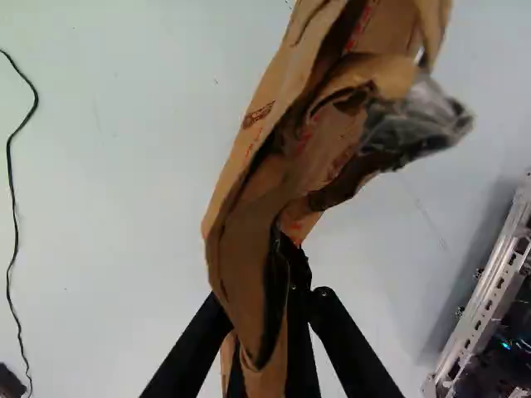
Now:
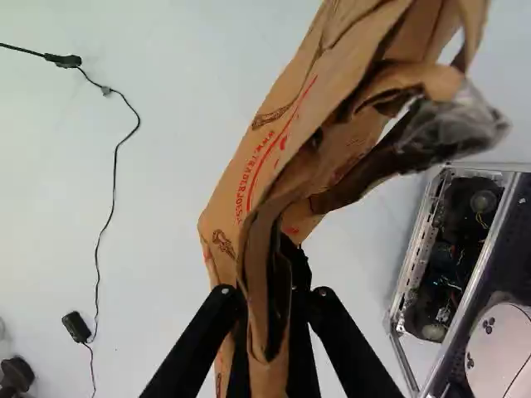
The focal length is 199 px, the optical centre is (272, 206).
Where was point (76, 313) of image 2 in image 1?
[3, 364]
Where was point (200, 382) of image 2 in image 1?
on the gripper
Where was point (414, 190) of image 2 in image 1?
[481, 211]
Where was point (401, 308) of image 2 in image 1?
[454, 378]
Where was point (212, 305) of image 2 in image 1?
on the gripper
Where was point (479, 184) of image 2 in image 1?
out of view
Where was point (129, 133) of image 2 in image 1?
[25, 119]
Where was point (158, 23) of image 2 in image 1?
out of view
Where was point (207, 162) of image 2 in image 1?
[154, 165]
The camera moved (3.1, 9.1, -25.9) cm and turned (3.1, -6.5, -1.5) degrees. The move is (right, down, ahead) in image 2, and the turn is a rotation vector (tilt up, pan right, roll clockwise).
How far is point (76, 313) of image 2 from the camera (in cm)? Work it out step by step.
Same point in image 1: (3, 364)
Lens distortion: too large to triangulate
Depth by eye ≈ 111.5 cm
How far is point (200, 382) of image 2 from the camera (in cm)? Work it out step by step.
Same point in image 1: it moves with the camera, so can't triangulate
Depth by eye ≈ 9.6 cm
